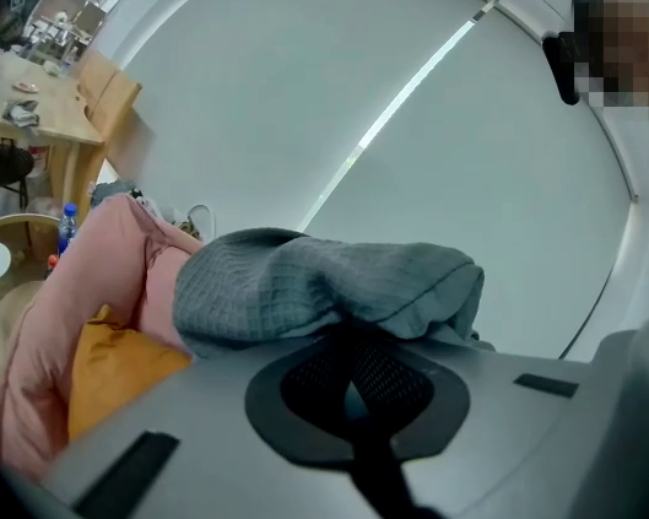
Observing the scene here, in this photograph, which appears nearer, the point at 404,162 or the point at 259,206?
the point at 404,162

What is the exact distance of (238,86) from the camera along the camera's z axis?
52.3cm

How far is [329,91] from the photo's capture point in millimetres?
492

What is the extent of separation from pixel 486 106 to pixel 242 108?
92.8 cm

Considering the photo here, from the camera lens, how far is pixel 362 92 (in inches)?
18.74

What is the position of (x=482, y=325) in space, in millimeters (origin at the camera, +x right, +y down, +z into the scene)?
(597, 276, 555)

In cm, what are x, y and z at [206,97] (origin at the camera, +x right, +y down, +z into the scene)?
(-51.6, -64.7, 54.3)

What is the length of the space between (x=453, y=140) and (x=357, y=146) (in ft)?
1.083

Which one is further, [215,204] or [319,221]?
[215,204]

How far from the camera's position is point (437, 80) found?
0.406 metres

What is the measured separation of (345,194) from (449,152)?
14.97 inches

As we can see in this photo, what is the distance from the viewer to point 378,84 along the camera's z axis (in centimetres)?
45.9

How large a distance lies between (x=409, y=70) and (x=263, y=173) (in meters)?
0.659

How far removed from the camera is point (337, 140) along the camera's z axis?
52.7cm

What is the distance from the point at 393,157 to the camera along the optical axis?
494 millimetres

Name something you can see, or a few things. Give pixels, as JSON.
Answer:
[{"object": "cloth", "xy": [322, 285]}]

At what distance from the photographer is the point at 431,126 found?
0.453 meters
